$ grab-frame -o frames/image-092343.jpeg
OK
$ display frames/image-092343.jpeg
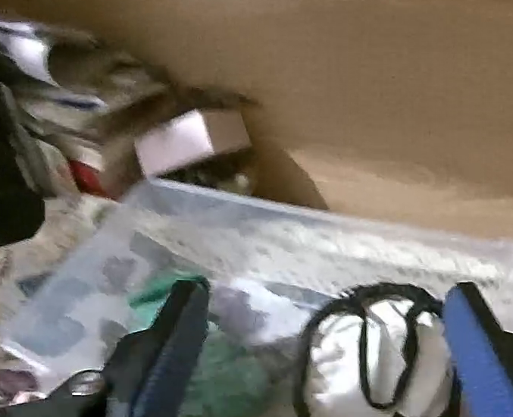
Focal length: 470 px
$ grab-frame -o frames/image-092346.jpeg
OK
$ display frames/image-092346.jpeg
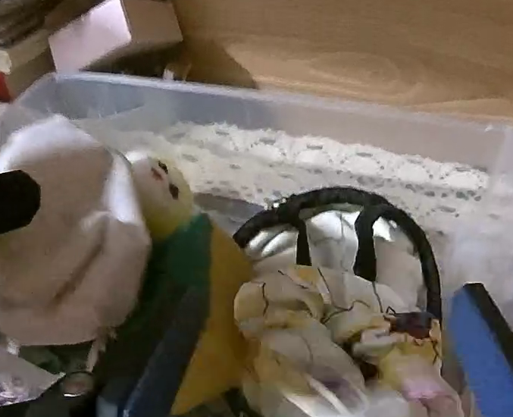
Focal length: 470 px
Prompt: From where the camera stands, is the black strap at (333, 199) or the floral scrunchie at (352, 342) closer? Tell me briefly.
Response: The floral scrunchie, it seems.

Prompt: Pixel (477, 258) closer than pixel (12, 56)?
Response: Yes.

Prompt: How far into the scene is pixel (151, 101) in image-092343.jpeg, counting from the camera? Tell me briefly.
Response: 15.2 inches.

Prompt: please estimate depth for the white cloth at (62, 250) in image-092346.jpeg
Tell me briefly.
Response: The depth is 6.0 inches.

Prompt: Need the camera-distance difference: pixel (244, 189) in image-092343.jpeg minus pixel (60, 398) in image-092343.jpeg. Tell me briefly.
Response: About 12.0 inches further away.

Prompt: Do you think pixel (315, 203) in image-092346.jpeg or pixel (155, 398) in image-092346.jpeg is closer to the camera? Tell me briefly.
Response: Pixel (155, 398) in image-092346.jpeg is closer.

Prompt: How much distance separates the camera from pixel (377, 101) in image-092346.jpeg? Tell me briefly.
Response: Depth: 12.8 inches.

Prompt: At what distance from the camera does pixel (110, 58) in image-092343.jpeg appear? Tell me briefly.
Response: Its depth is about 15.9 inches.

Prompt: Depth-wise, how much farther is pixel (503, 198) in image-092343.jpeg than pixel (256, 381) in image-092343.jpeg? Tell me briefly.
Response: About 3.7 inches further away.

